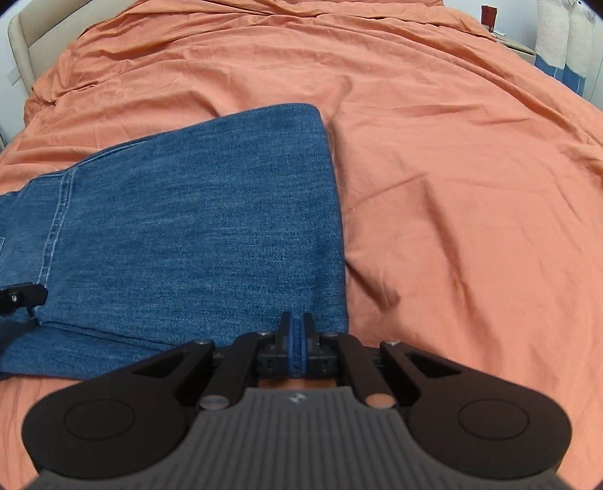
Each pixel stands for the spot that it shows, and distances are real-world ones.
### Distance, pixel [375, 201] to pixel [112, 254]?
18.8 cm.

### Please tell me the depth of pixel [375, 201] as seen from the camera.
17.0 cm.

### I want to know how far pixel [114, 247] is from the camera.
17.6 cm.

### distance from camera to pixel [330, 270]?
14.9 cm.

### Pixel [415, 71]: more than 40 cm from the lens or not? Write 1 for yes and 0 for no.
0

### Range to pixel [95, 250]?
17.8 cm.

